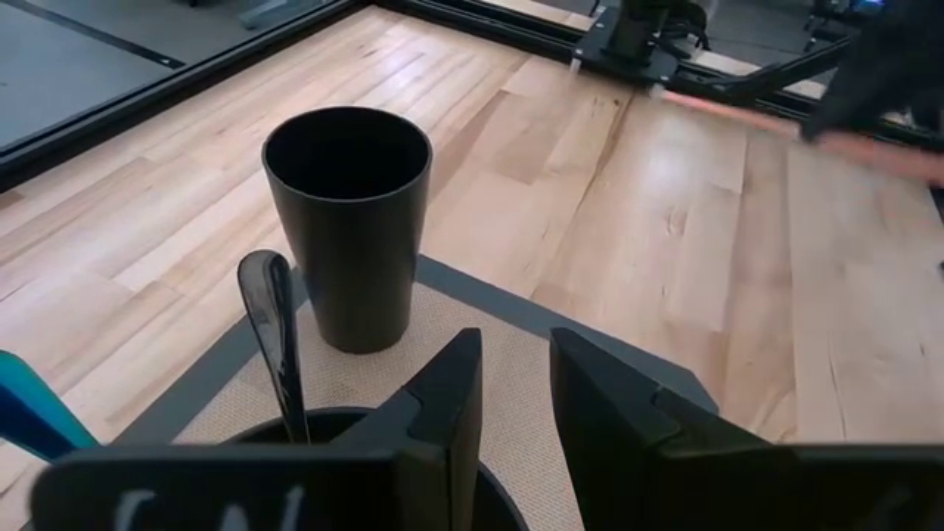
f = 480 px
Looking at the picture, what's the actual width of the black cup?
(A) 0.7 inches
(B) 1.3 inches
(C) 2.7 inches
Answer:
(C)
The black cup length?
(A) 8.1 inches
(B) 5.5 inches
Answer:
(B)
Which one's nearer, the black cup or the blue handle?
(A) the black cup
(B) the blue handle
Answer:
(B)
What's the straight distance from the black spoon @ [272, 332] over to the blue handle @ [31, 410]?
(A) 1.4 inches
(B) 5.8 inches
(C) 0.7 inches
(D) 2.9 inches
Answer:
(D)
